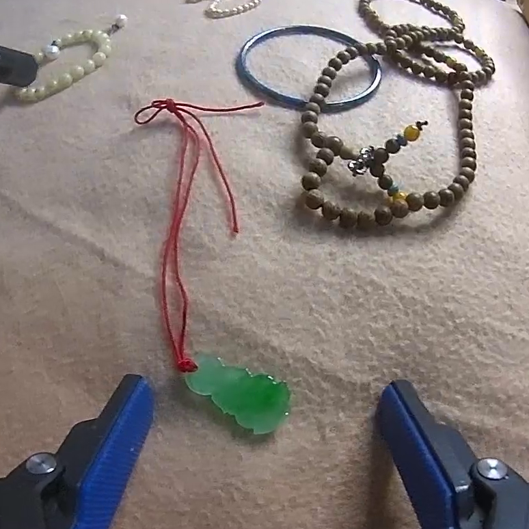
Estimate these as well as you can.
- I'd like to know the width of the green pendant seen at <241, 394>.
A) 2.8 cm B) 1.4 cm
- B
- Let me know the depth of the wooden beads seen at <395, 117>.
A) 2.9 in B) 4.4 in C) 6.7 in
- C
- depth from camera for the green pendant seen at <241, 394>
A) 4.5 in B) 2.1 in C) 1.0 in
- A
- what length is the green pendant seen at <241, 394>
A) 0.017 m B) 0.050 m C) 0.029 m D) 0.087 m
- C
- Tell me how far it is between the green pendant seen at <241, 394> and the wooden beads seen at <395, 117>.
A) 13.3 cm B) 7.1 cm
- A
